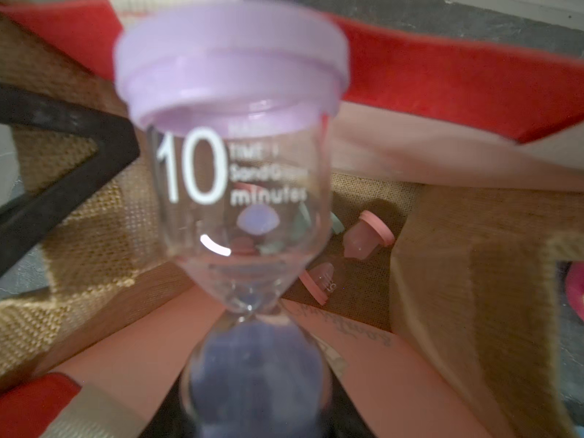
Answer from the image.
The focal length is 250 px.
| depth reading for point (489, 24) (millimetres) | 333 |
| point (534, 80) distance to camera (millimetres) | 71 |
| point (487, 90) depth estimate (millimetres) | 77 |
